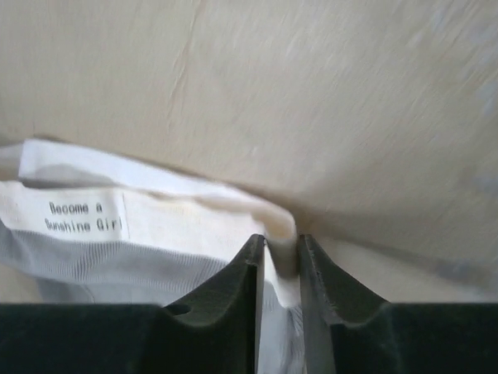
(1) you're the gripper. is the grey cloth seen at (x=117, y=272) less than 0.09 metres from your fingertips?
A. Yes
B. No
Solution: B. No
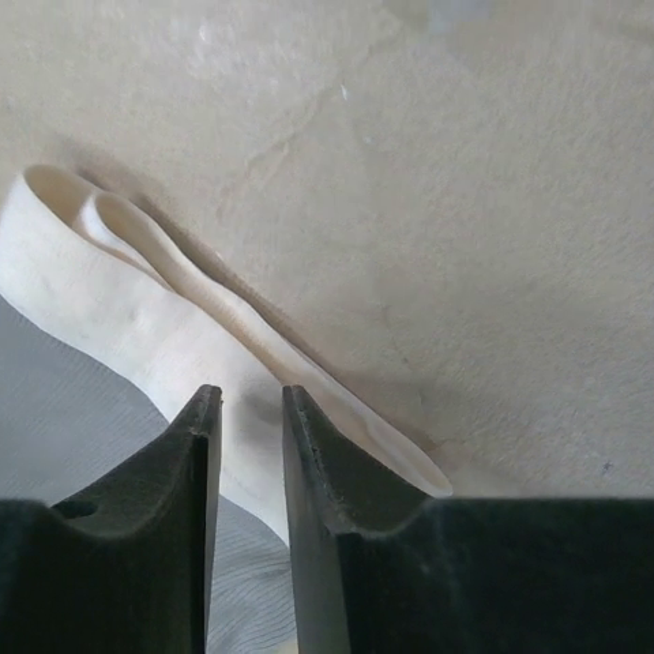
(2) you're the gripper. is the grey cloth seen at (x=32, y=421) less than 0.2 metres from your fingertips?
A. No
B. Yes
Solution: B. Yes
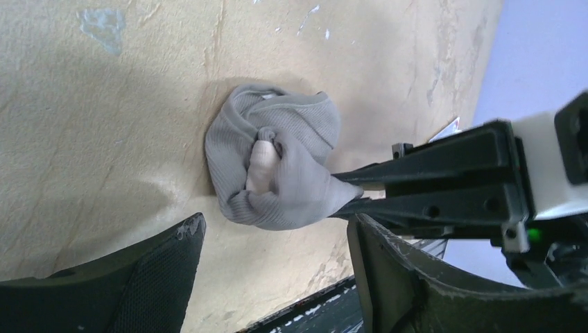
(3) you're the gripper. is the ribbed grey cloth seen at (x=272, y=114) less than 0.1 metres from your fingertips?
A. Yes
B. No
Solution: A. Yes
